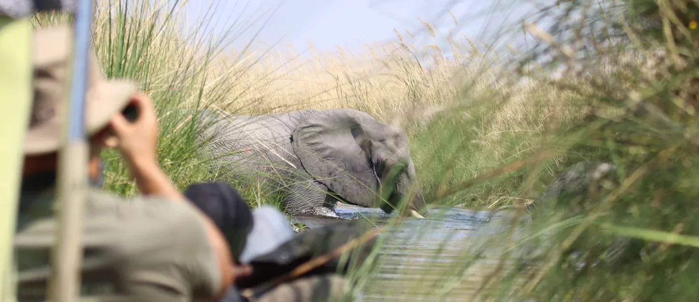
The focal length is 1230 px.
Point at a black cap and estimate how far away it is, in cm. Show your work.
Position in the image: (223, 212)
Edges: (202, 183), (246, 240)
Span in pixels = √((246 - 202)² + (240 - 183)²) = 72 px
Physical span ≈ 16.0 cm
Distance = focal length × physical span / span in pixels = 1230 × 16.0 / 72 = 273.3 cm
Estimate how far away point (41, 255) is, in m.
2.576
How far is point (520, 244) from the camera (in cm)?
276.2
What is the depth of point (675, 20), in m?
2.740
